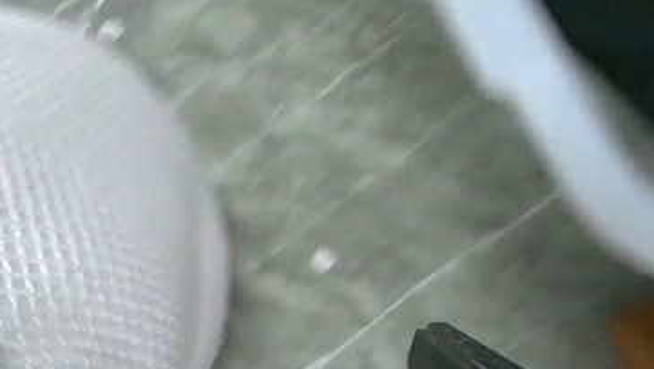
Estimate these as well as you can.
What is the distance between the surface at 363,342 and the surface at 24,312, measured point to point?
Straight line: 13.9 cm.
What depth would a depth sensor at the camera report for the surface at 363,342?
I'd estimate 26.9 cm.
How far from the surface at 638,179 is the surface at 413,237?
Around 11.0 cm.
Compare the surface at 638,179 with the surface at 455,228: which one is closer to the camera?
It's the surface at 638,179.
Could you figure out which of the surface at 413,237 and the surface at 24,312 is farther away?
I think the surface at 413,237.
